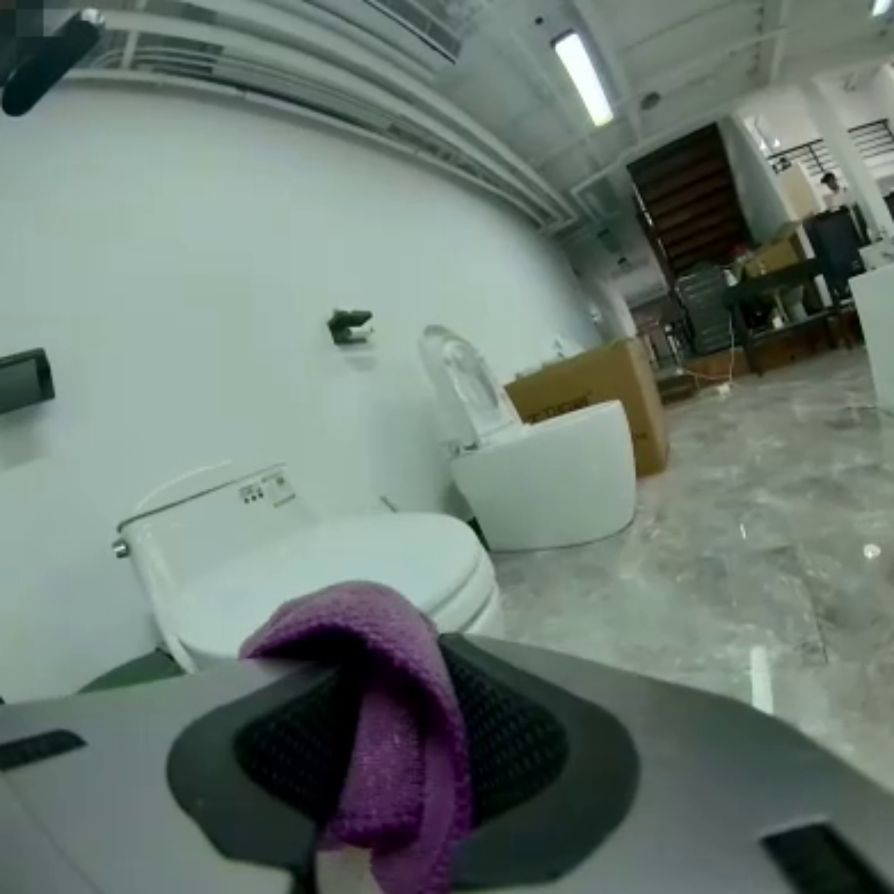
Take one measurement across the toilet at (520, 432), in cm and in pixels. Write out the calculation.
True size ≈ 62.2 cm
Endpoints: (453, 450), (621, 405)
Apparent size = √((621 - 453)² + (450 - 405)²) = 174 px
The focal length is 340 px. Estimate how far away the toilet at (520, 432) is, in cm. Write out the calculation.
Distance from the camera = focal length · true size / apparent size = 340 · 62.2 / 174 = 121.5 cm
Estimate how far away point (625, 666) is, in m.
0.568
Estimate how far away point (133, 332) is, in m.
0.839
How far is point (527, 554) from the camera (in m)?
1.252
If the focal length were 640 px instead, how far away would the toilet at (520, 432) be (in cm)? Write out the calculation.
Distance from the camera = focal length · true size / apparent size = 640 · 62.2 / 174 = 228.8 cm
